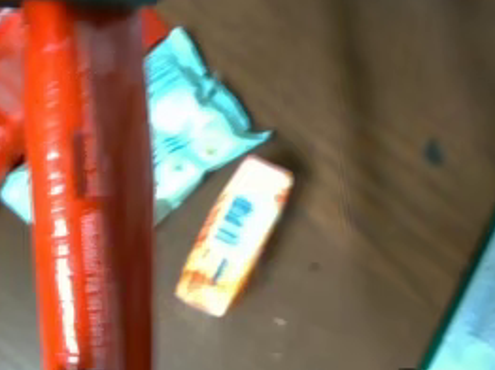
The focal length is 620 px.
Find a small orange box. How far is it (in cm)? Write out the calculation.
Position in the image: (248, 208)
Edges: (197, 308), (269, 165)
Size in the image = sqrt((269 - 197)**2 + (308 - 165)**2) = 160 px
Physical size ~ 7.5 cm
Depth = focal length * physical size / size in the image = 620 * 7.5 / 160 = 29.1 cm
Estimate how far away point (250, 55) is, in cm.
35.9
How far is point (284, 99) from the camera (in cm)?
35.4
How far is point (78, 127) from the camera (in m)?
0.101
